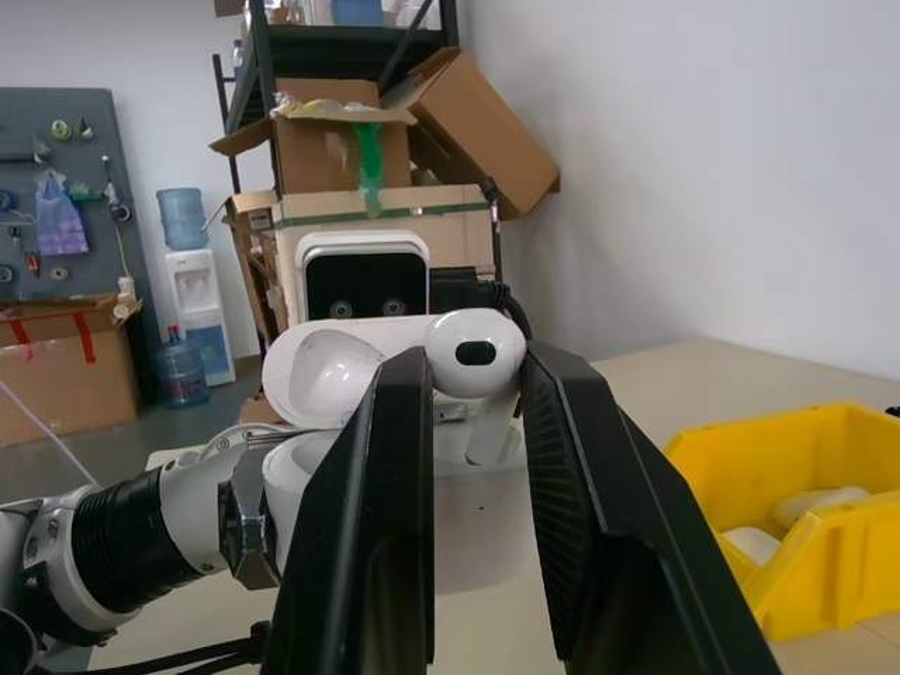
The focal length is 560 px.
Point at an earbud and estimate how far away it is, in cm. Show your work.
Pixel: (473, 345)
Edges: (426, 354), (523, 354)
Span in the image = 523 - 426 = 97 px
Physical span ≈ 1.7 cm
Depth = focal length * physical span / span in the image = 560 * 1.7 / 97 = 9.8 cm
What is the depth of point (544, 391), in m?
0.08
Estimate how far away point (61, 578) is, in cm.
23.3
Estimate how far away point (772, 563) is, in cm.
28.1
